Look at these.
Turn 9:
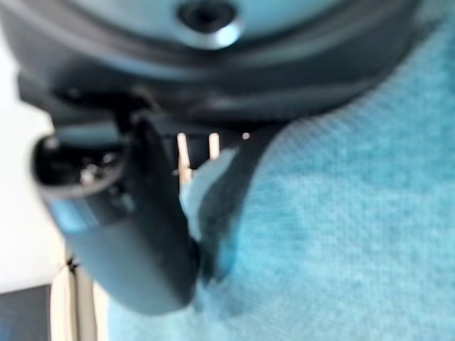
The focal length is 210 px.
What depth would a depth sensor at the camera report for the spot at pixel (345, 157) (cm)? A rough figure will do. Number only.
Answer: 7
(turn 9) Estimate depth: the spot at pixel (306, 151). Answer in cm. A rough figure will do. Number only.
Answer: 8
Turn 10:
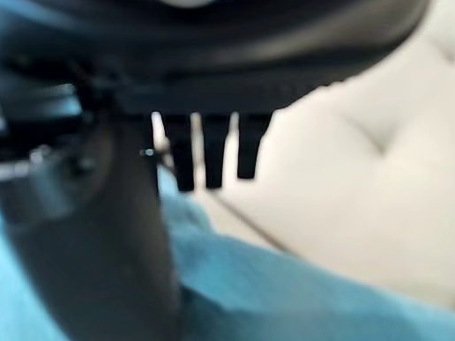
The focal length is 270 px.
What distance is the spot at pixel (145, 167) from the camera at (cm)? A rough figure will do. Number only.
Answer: 7
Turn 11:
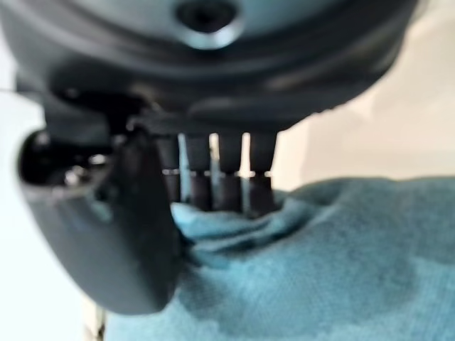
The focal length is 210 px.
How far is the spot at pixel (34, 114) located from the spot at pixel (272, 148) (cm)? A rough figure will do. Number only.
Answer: 108
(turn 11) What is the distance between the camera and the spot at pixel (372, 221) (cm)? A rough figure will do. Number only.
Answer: 12
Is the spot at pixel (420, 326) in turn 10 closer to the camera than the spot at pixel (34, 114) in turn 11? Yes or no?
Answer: yes
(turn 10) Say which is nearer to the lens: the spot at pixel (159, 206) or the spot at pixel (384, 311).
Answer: spot at pixel (159, 206)
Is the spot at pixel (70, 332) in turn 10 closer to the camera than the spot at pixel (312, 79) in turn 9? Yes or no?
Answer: no
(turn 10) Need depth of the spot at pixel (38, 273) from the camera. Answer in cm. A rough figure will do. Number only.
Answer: 6
